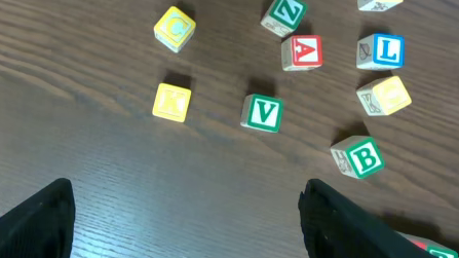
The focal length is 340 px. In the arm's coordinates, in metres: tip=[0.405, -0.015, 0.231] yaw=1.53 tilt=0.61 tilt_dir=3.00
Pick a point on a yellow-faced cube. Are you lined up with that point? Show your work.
Yellow-faced cube: at (173, 97)
Where the gripper would land, going straight down: (167, 150)
Error right in the image ≈ 0.004 m
Error up in the image ≈ 0.049 m
Image right, in the arm's axes = (cos(yaw), sin(yaw)) = (cos(1.53), sin(1.53)) = (0.041, 0.999)
Image up, in the arm's axes = (-sin(yaw), cos(yaw)) = (-0.999, 0.041)
Move = error right × image right + error up × image up = 0.004 × (0.041, 0.999) + 0.049 × (-0.999, 0.041) = (-0.049, 0.006) m
Goal = tip + move = (0.405, -0.015) + (-0.049, 0.006) = (0.356, -0.009) m
Length of the move = √((-0.049)² + 0.006²) = 0.049 m
Lined up (within 0.02 m)? 0.049 ≥ 0.02, so no
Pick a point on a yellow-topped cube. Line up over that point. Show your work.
Yellow-topped cube: at (384, 97)
Where the gripper would land, going straight down: (167, 150)
Error right in the image ≈ 0.205 m
Error up in the image ≈ 0.052 m
Image right, in the arm's axes = (cos(yaw), sin(yaw)) = (cos(1.53), sin(1.53)) = (0.041, 0.999)
Image up, in the arm's axes = (-sin(yaw), cos(yaw)) = (-0.999, 0.041)
Move = error right × image right + error up × image up = 0.205 × (0.041, 0.999) + 0.052 × (-0.999, 0.041) = (-0.044, 0.207) m
Goal = tip + move = (0.405, -0.015) + (-0.044, 0.207) = (0.361, 0.192) m
Length of the move = √((-0.044)² + 0.207²) = 0.212 m
Lined up before the move (within 0.02 m)? 0.212 ≥ 0.02, so no
